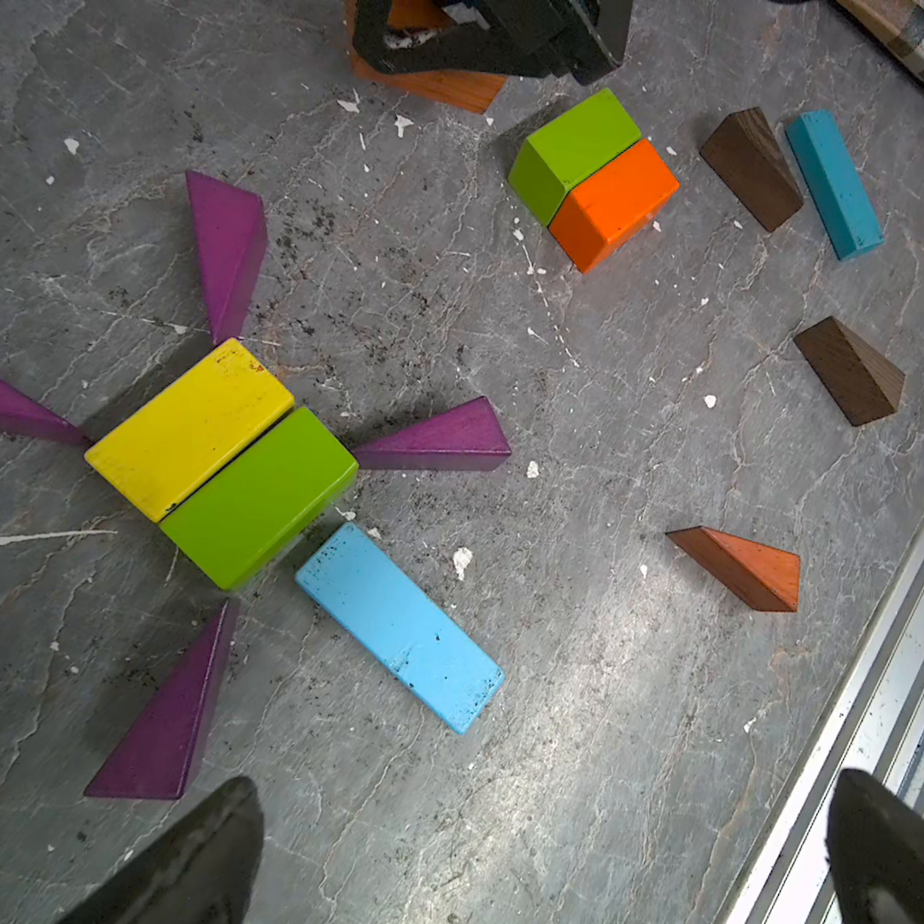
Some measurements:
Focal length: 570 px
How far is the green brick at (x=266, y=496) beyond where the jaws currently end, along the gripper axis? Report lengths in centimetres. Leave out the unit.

11.3

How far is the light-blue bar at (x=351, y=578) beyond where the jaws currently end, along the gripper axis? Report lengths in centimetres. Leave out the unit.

11.7

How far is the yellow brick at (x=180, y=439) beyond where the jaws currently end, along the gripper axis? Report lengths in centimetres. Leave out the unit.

11.6

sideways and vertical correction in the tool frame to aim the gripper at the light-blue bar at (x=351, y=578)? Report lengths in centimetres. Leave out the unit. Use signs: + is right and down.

-7.3, 3.7

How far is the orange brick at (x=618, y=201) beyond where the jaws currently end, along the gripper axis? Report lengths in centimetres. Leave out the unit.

24.3

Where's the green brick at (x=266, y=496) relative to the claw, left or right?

left

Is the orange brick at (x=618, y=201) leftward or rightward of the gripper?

right

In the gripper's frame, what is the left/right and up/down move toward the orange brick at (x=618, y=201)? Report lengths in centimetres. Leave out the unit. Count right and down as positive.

3.6, -8.0

